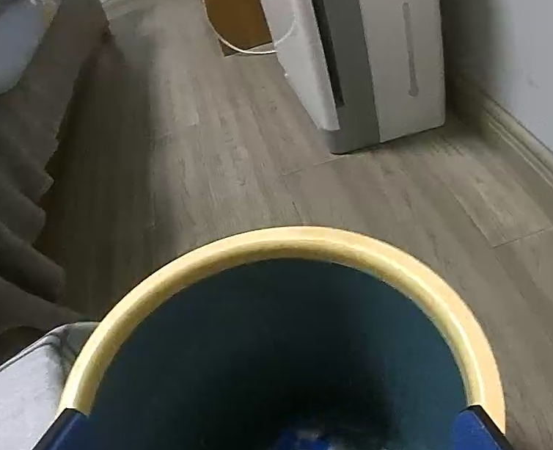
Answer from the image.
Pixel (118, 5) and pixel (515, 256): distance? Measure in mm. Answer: That's roughly 2744 mm.
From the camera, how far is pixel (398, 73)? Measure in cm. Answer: Somewhere near 71.6 cm.
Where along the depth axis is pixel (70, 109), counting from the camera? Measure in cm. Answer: It's 133.4 cm away.
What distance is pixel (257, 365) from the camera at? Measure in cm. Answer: Depth: 37.3 cm.
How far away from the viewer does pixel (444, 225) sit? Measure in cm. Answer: Depth: 63.3 cm.
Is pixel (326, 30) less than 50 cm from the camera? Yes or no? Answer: No
